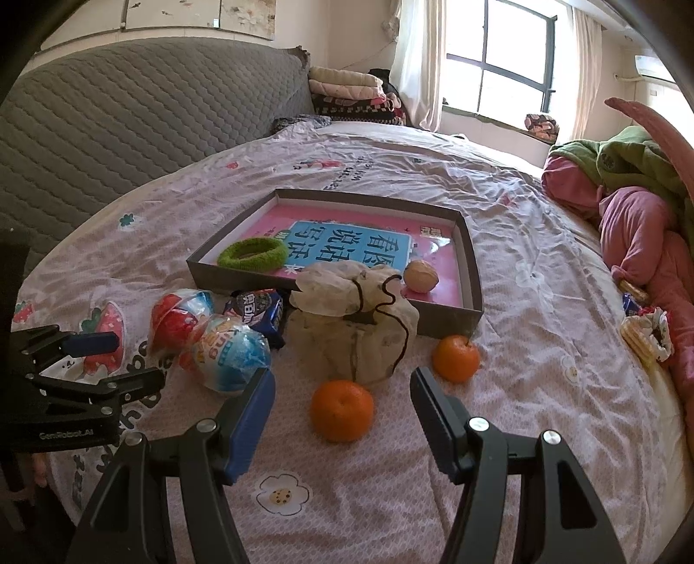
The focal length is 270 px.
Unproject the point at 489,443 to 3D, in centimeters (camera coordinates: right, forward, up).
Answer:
(4.3, 6.3, -4.1)

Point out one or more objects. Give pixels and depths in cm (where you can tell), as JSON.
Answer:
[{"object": "green fuzzy ring", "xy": [253, 254]}, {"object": "walnut", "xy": [421, 277], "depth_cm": 25.1}, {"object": "shallow grey box", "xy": [473, 278], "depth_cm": 25.3}, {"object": "grey quilted headboard", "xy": [130, 117]}, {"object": "cream drawstring pouch", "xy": [356, 321], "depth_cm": 18.1}]

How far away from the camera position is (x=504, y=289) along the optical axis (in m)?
0.282

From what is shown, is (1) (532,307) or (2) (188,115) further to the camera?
(2) (188,115)

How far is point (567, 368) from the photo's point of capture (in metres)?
0.189

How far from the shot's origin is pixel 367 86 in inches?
54.63

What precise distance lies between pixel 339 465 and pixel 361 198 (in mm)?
369

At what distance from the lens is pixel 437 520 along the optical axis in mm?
113

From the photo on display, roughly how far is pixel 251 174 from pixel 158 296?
386mm

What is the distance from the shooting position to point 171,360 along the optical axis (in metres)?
0.195

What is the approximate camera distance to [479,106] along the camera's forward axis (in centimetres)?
227.1

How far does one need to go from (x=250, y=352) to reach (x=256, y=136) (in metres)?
1.275

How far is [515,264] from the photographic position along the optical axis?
32.3 cm

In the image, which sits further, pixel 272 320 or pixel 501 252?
pixel 501 252

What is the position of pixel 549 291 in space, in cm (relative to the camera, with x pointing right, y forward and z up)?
(28.3, 28.8, 1.7)

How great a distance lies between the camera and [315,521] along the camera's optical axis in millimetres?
117

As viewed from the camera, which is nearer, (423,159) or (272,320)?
(272,320)

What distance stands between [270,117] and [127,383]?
1.440m
